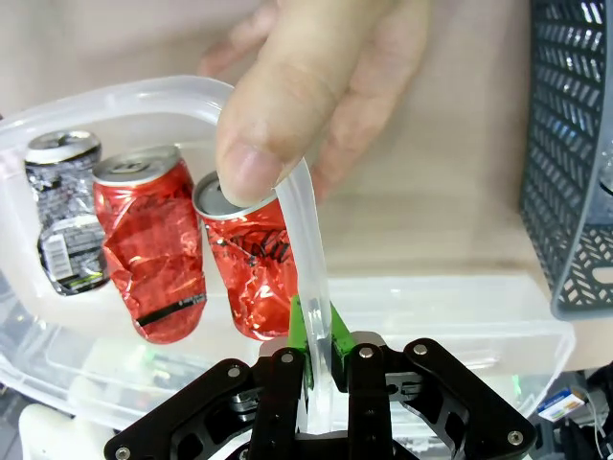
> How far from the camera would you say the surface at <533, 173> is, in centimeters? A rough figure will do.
25
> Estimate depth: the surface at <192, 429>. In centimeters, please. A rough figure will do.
8
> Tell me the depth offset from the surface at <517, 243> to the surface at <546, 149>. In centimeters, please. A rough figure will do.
-10
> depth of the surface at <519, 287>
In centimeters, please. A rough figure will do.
33
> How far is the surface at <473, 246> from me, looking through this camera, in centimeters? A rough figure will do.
33
